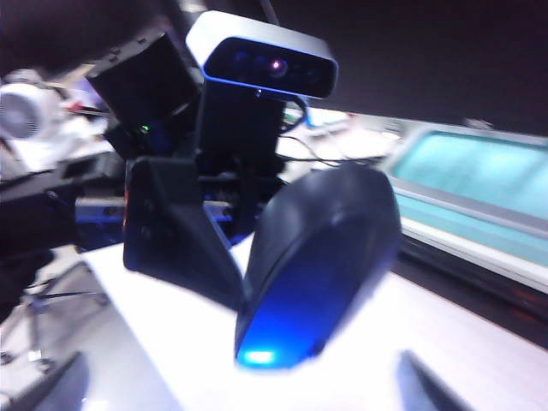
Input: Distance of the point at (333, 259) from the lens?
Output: ~0.133 m
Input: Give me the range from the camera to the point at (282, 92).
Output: ~0.196 m
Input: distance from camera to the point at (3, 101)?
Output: ~1.191 m
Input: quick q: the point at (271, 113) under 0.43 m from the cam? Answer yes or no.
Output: yes
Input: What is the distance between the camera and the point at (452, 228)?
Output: ~0.459 m
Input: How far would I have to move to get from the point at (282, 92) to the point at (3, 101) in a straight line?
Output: ~1.329 m
